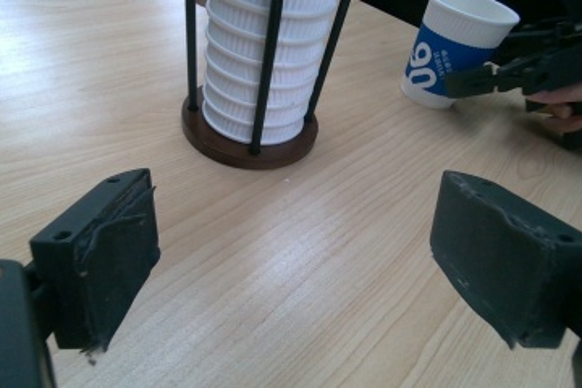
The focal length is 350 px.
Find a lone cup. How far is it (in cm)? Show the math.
Pixel: (455, 49)
Edges: (423, 24), (476, 66)
Size in pixels = sqrt((476 - 423)**2 + (66 - 24)**2) = 68 px
Actual size ~ 6.1 cm
Distance = focal length * actual size / size in pixels = 350 * 6.1 / 68 = 31.4 cm
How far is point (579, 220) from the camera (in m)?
0.274
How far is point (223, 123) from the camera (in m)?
0.246
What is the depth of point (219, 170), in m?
0.243
